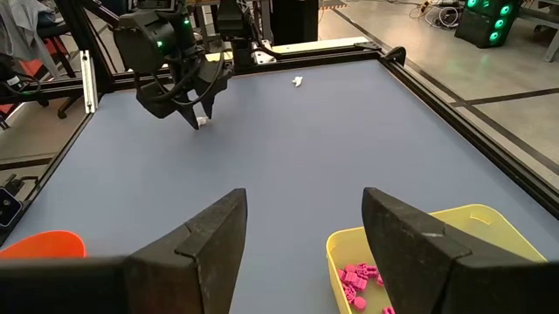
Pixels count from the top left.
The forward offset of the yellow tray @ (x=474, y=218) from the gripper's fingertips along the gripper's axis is 17 cm.
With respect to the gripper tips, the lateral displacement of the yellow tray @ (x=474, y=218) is 20 cm right.
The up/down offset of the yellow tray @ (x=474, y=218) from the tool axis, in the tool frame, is 12 cm down.
